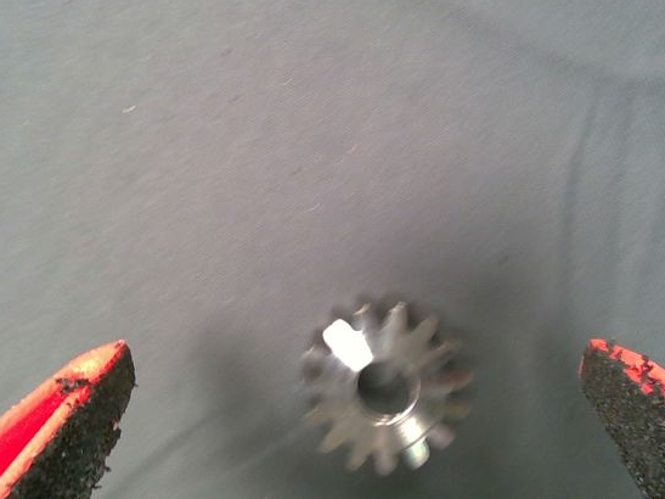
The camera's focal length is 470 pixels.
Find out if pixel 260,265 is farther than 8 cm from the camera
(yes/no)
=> Yes.
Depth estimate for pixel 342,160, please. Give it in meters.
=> 0.136
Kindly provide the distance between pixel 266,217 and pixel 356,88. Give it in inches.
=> 1.8
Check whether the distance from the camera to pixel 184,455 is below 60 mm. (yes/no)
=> No.
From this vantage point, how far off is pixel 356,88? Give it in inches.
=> 5.3
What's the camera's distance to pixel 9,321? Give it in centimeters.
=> 13.9
